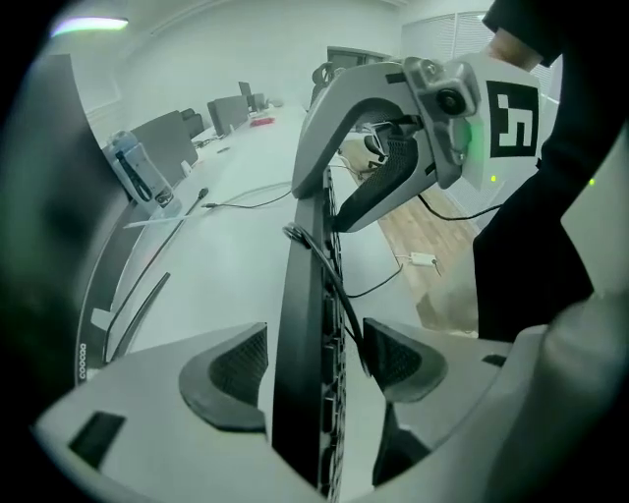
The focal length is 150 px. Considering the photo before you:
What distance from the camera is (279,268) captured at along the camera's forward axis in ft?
0.69

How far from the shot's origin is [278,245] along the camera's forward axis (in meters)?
0.23

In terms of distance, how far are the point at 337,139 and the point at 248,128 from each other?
1189 millimetres

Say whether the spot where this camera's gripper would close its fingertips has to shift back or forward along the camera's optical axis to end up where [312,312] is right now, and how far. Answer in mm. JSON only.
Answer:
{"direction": "back", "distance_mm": 51}

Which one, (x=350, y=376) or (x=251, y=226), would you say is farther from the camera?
(x=251, y=226)

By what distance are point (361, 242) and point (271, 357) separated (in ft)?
0.66

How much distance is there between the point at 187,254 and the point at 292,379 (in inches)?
11.44

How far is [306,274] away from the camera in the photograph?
0.07 m

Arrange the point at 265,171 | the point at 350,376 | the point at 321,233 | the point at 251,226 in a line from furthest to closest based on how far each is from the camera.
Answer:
the point at 265,171 → the point at 251,226 → the point at 350,376 → the point at 321,233

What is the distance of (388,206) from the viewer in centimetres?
11.4

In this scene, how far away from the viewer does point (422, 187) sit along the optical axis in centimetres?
10.4

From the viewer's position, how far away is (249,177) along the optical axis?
14.41 inches

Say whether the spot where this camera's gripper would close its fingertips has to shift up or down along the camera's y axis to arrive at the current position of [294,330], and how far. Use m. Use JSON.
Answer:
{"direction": "up", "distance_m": 0.020}

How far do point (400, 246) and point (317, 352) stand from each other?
136.3 cm

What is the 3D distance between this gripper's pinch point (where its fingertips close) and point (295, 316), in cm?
5.8

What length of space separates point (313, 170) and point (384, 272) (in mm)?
170

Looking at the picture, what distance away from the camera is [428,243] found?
1.21m

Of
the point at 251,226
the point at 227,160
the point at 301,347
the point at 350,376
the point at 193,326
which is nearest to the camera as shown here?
the point at 301,347

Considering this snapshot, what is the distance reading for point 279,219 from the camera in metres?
0.26

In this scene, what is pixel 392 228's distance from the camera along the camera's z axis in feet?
4.31

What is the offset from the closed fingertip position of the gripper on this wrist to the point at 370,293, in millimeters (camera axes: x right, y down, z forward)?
(63, 4, 74)

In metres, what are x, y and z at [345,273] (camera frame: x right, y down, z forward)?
(0.041, 0.033, 0.201)

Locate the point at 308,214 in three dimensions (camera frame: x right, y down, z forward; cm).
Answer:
(-0.5, -2.2, 9.2)

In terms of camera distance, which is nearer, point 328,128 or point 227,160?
point 328,128

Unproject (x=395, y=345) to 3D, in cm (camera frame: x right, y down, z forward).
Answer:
(4.3, 5.2, 6.7)

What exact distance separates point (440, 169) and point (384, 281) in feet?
0.49
